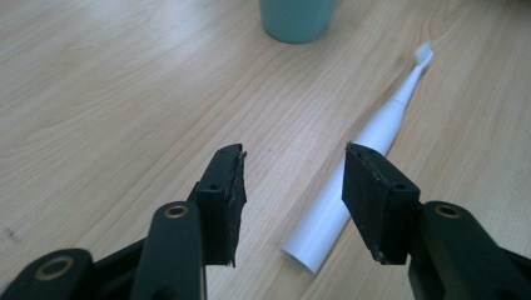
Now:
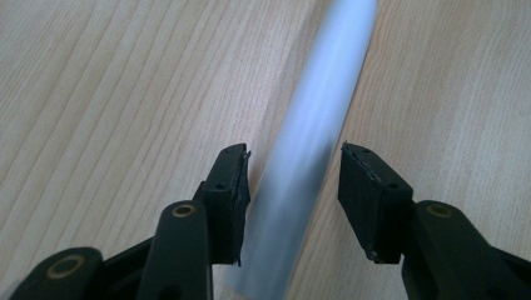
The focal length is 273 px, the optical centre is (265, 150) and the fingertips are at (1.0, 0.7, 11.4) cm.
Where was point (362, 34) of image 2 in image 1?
[390, 133]
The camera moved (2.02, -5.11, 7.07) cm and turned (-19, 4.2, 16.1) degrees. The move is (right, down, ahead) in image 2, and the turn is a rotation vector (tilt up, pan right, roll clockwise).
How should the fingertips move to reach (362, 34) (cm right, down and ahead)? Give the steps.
Same point in image 1: (390, 133)
Lens distortion: small
With the camera's turn undone = (390, 133) rotated by (19, -4.2, -16.1) degrees = (354, 5)
Disparity in y = 5 - 34 = -29 px
Pixels from centre = 5 - 150 = -145 px
Depth = (focal length × move down - pixels from centre × move ahead) / disparity = (273 × (-5.11) - (-145) × 7.07) / (-29) = (-1395.03 - (-1025.15)) / (-29) = -369.88 / (-29) = 12.8 cm
Right of the camera = (x - centre x) × depth / focal length = (362 - 265) × 12.8 / 273 = 4.5 cm
Down from the camera = (y - centre y) × depth / focal length = (34 - 150) × 12.8 / 273 = -5.4 cm
From the fingertips = (right, down, depth) - fingertips = (4.5, -5.4, 12.8) - (1.0, 0.7, 11.4) = (3.5, -6.1, 1.4) cm
Between the fingers? no
